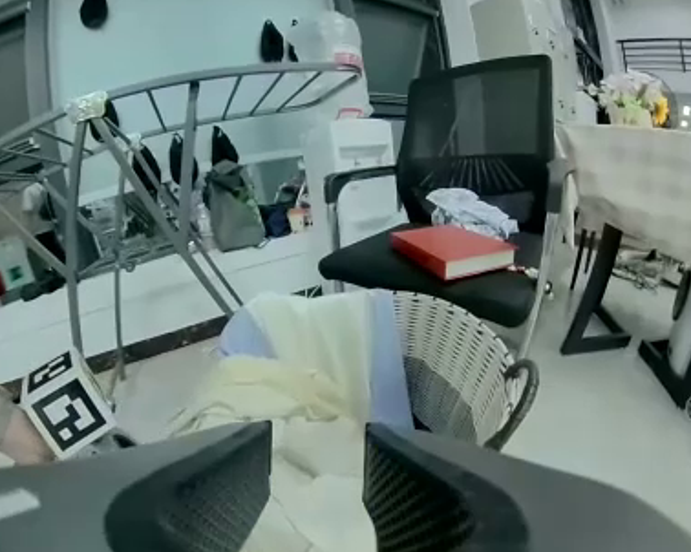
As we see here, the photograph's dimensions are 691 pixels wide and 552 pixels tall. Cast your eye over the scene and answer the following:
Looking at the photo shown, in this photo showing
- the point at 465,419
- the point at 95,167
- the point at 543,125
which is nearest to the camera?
the point at 465,419

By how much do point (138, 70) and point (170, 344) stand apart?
1.359 m

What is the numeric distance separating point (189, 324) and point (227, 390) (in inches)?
37.16

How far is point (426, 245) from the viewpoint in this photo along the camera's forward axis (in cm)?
55.2

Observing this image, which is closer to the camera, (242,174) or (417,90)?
(417,90)

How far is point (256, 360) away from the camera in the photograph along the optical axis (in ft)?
1.215

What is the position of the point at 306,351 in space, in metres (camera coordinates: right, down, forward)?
(-0.068, 0.133, 0.467)

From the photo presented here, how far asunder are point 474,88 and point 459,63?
4.685ft

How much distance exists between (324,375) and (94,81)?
1.661 meters

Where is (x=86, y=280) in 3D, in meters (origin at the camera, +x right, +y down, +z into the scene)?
(-1.098, 0.009, 0.887)

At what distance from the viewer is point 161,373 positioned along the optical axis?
92.9 cm

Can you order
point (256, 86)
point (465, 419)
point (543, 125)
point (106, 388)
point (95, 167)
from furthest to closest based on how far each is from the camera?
point (256, 86), point (95, 167), point (106, 388), point (543, 125), point (465, 419)

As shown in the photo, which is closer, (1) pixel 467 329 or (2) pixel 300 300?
(1) pixel 467 329

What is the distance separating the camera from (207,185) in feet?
3.656

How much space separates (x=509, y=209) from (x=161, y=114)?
1.527 m

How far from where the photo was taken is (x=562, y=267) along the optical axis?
57.62 inches

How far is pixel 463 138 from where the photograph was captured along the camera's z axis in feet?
2.507

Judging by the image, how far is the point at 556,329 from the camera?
978 millimetres

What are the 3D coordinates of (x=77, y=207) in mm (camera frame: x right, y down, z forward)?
(-545, -149, 410)

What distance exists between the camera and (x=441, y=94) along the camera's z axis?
0.807 meters

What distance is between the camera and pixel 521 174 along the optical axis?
25.65 inches

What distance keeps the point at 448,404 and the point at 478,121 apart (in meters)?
0.769
